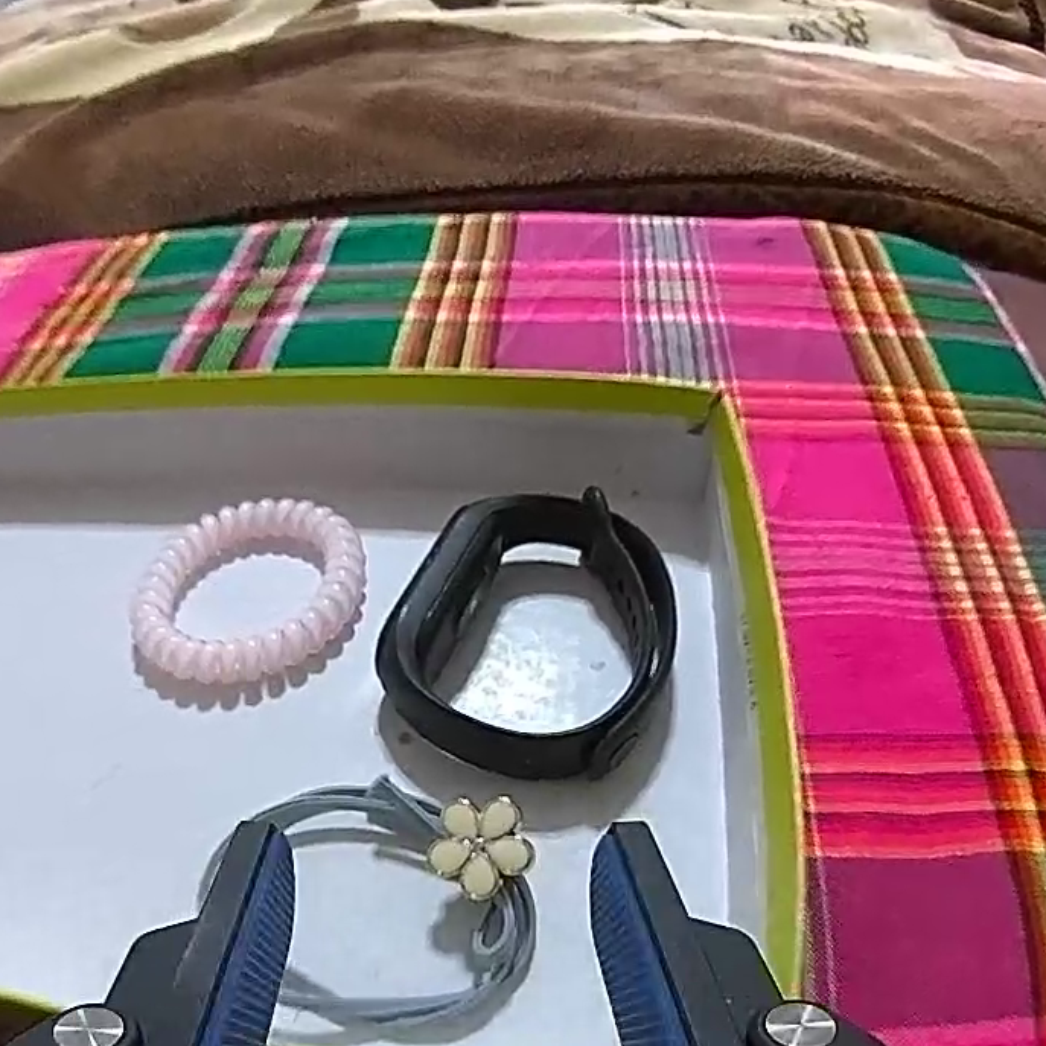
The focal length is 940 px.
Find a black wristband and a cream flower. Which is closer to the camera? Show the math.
Black wristband: pixel (428, 620), depth ≈ 18.0 cm
Cream flower: pixel (480, 847), depth ≈ 14.9 cm
Depths: 14.9 < 18.0
Closer: cream flower
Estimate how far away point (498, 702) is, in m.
0.187
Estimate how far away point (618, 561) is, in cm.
19.1
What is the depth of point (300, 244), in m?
0.338
